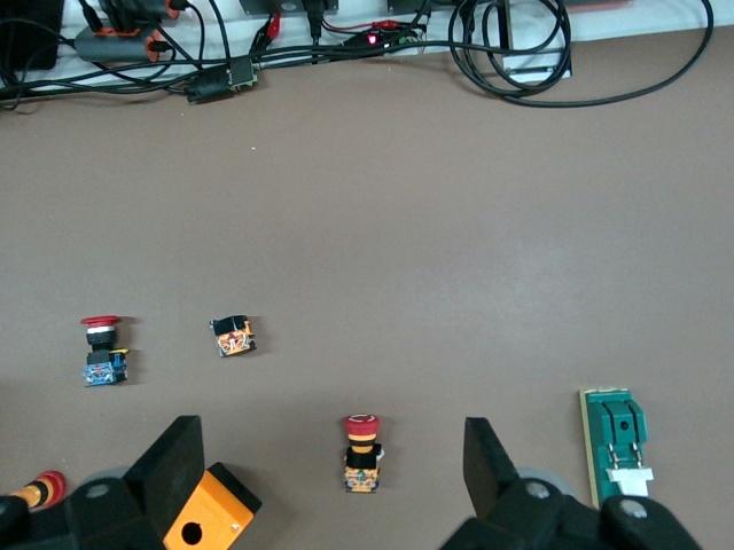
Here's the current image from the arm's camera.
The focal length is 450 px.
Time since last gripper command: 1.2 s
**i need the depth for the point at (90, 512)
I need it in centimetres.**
9.8 centimeters

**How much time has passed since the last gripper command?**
1.2 s

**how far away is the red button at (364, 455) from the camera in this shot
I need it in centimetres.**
46.0 centimeters

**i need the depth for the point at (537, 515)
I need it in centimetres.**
9.7 centimeters

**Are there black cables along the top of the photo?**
Yes, there are.

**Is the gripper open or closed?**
The gripper is open.

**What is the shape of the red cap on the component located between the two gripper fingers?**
Round

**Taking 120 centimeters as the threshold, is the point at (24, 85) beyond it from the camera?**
No

